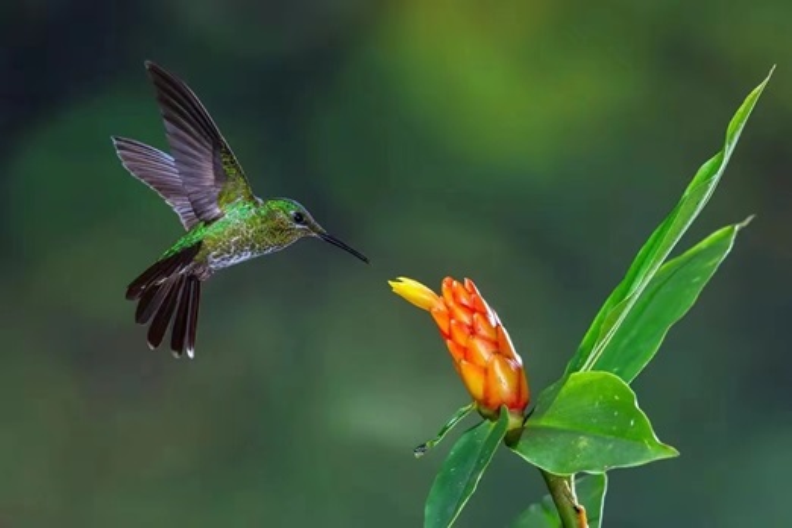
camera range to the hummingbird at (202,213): 859 mm.
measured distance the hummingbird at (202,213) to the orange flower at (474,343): 279 mm.
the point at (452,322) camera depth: 619 mm.
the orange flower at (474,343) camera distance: 617 mm.
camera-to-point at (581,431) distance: 575 mm.
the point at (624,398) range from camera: 565 mm.
